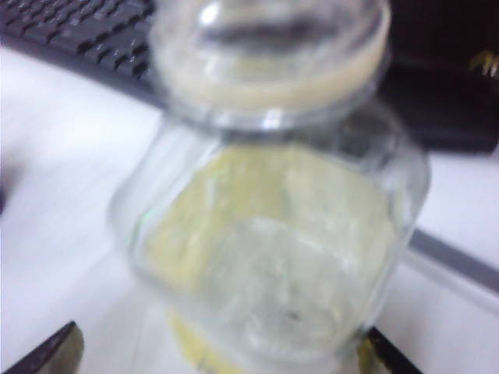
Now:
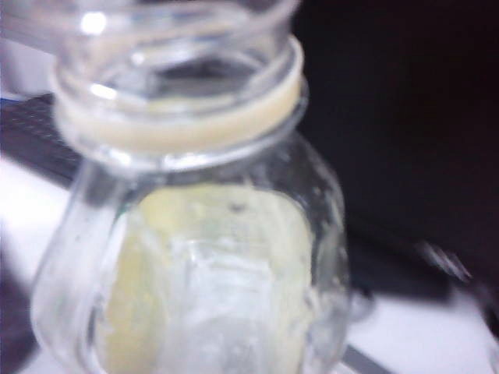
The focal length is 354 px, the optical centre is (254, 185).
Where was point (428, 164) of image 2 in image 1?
out of view
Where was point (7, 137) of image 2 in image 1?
out of view
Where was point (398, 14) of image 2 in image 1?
out of view
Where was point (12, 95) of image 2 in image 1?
out of view
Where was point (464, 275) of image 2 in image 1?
out of view
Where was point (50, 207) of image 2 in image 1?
[10, 82]
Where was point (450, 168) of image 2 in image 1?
out of view
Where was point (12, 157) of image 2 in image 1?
out of view
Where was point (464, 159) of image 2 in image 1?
out of view
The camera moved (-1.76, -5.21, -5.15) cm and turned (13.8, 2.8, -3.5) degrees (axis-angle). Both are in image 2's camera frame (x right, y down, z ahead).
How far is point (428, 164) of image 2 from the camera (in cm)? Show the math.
Match in image 1: out of view, so can't triangulate
Estimated depth ≈ 19.5 cm
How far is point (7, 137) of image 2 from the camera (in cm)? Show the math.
Match in image 1: out of view, so can't triangulate
Estimated depth ≈ 44.9 cm
